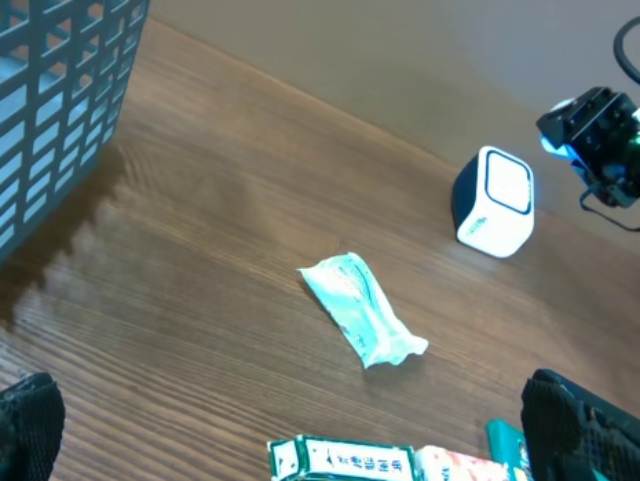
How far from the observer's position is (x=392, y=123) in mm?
711

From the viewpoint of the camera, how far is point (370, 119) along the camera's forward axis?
713 millimetres

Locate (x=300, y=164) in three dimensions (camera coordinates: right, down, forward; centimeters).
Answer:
(-2.5, -9.6, 56.7)

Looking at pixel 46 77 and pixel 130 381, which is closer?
pixel 46 77

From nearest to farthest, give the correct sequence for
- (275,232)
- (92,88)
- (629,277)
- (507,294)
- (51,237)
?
(92,88) → (51,237) → (275,232) → (507,294) → (629,277)

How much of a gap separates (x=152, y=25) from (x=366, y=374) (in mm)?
570

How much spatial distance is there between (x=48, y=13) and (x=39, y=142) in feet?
0.333

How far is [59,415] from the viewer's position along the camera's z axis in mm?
89

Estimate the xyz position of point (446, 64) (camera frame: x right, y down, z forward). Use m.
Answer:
(0.178, -0.249, 0.638)

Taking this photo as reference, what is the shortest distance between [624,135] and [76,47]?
17.68 inches

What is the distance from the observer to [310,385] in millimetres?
371

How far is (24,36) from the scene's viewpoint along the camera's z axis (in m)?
0.194

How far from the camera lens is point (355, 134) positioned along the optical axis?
2.212 ft

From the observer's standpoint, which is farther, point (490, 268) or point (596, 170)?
point (490, 268)

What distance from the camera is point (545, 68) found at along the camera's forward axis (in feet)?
2.039

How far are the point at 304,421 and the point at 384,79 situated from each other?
0.507m

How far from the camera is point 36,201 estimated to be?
0.309 metres

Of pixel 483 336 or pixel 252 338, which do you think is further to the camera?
pixel 483 336

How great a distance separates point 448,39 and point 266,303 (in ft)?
1.482

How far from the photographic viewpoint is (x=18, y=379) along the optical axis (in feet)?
0.918

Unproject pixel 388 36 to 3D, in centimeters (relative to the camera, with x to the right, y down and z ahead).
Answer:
(9.5, -28.3, 62.4)

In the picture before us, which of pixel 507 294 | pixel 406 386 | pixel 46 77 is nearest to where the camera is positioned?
pixel 46 77

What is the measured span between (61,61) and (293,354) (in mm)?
275
